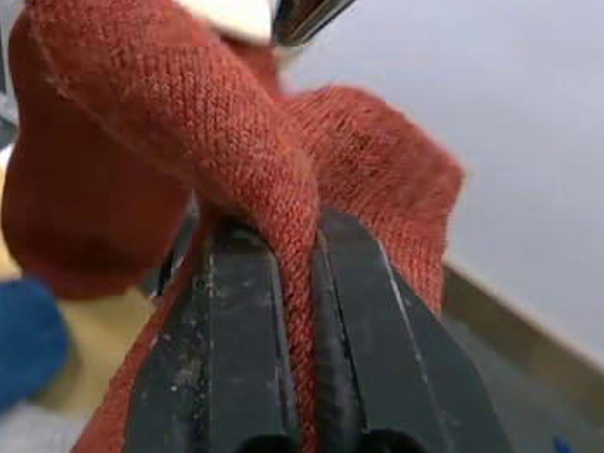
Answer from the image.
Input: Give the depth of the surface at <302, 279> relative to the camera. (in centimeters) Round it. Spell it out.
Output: eight centimetres
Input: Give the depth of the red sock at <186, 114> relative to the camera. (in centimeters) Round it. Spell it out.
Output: eight centimetres
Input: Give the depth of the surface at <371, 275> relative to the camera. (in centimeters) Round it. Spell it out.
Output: seven centimetres
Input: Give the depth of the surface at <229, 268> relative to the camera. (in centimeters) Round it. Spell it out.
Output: seven centimetres
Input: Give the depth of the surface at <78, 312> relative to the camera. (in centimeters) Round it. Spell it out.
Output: thirty centimetres
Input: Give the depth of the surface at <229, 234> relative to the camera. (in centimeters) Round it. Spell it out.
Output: eight centimetres
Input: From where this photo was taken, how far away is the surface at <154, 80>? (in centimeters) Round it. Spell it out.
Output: eight centimetres
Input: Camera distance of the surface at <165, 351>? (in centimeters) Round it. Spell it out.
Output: seven centimetres
